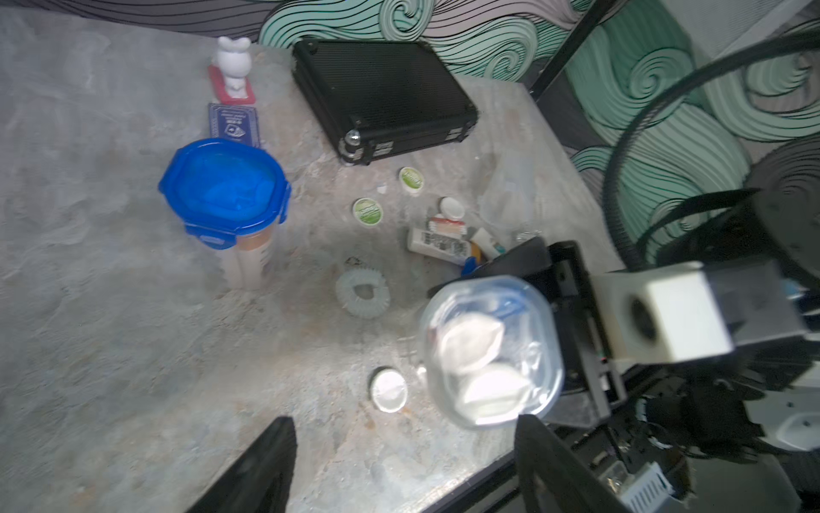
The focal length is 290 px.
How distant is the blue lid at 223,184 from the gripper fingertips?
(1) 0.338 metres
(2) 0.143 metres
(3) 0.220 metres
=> (3) 0.220 metres
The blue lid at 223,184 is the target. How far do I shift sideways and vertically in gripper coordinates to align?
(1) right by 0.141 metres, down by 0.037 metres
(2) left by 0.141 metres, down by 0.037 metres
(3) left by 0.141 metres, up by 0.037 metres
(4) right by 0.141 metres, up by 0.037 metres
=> (3) left by 0.141 metres, up by 0.037 metres
